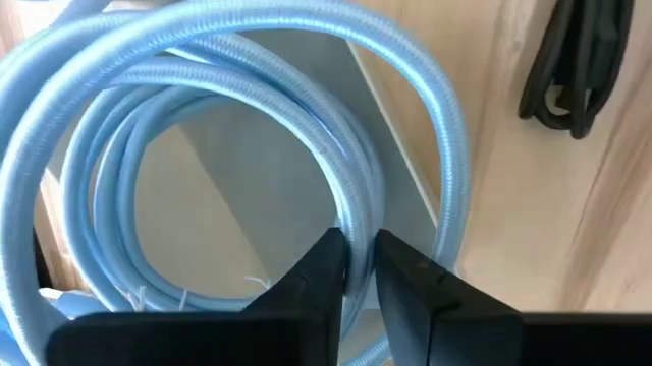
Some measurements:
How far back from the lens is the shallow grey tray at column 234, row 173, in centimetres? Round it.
Roughly 18 centimetres.
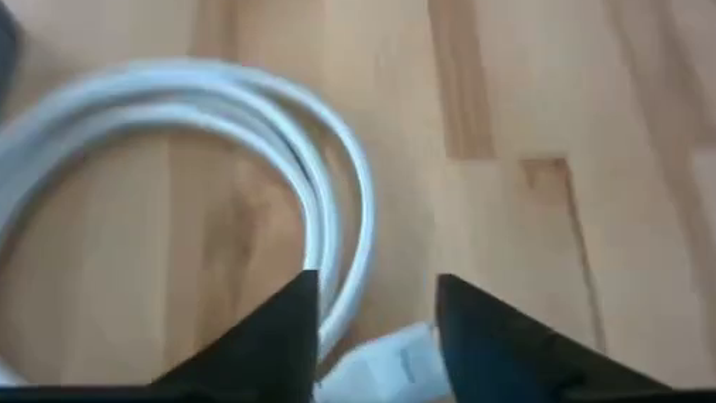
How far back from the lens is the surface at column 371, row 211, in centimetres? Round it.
Roughly 16 centimetres.
